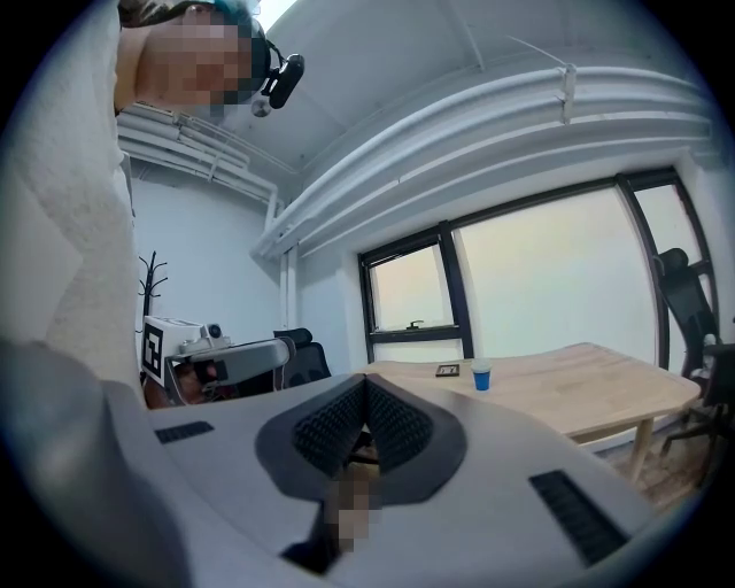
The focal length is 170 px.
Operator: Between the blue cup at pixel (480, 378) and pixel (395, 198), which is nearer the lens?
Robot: The blue cup at pixel (480, 378), I think.
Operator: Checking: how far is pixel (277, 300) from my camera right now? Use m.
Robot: Around 2.15 m.
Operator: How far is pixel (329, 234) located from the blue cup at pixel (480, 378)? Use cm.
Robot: Estimated: 177 cm.
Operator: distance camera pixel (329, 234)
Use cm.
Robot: It's about 181 cm away.
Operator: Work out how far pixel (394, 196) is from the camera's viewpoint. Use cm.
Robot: Maybe 133 cm.
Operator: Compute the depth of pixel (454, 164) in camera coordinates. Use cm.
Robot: Pixel (454, 164) sits about 100 cm away.
